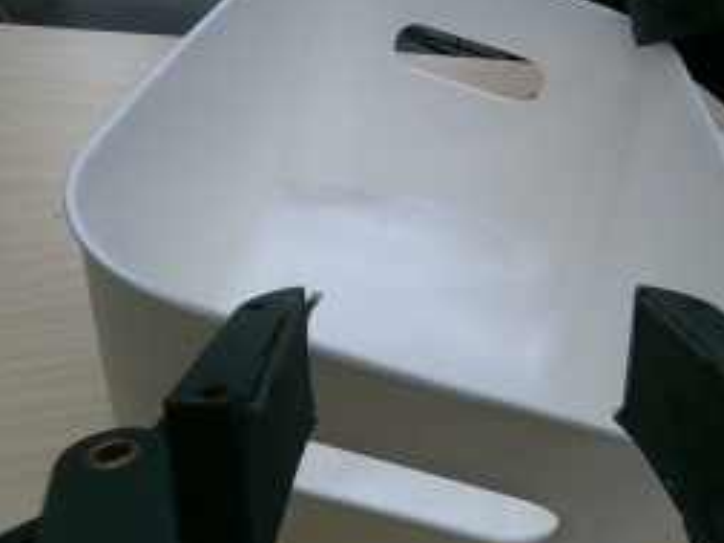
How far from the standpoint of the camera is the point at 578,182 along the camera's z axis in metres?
0.36

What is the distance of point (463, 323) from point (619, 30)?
0.18 m

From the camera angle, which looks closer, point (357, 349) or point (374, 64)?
point (357, 349)

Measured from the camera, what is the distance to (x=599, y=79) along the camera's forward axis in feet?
1.13

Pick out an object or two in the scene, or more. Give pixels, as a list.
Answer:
- bin (245, 116)

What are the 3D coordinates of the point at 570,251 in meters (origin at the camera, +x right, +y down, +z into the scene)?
(0.124, -0.012, 0.361)

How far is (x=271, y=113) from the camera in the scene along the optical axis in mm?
321

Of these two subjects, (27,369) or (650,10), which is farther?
(650,10)

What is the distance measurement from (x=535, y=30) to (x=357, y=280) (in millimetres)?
171

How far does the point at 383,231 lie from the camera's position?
0.37m

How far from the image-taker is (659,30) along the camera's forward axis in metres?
0.31

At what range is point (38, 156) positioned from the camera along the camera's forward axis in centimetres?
36.4

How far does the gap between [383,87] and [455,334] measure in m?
0.15

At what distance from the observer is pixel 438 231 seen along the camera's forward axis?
379 mm

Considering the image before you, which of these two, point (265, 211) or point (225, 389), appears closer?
point (225, 389)

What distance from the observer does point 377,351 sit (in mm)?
303

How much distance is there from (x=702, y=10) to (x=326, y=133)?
0.21 m

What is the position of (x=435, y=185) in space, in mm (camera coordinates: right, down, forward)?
(47, -54, 390)
